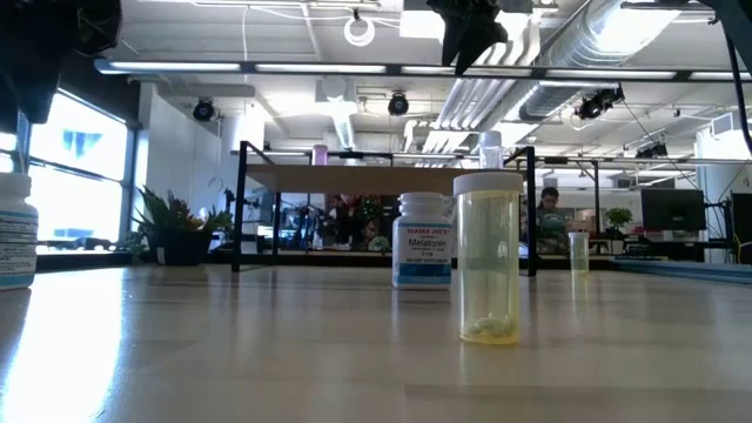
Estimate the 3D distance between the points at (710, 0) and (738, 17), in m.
0.05
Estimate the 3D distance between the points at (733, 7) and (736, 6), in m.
0.004
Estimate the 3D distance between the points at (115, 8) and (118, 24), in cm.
9.3
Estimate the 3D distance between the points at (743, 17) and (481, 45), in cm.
29.5
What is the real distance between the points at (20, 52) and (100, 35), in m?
0.09
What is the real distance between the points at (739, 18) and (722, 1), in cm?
3.2
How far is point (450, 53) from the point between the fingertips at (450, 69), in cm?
3.4
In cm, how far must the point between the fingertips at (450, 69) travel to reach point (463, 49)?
4.5
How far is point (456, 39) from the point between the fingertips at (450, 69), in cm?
5.1
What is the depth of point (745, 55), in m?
0.42
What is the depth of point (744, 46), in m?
0.42
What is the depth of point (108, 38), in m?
0.35
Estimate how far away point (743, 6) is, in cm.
40.9
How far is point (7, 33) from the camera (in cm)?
26.3
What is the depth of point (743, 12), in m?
0.41
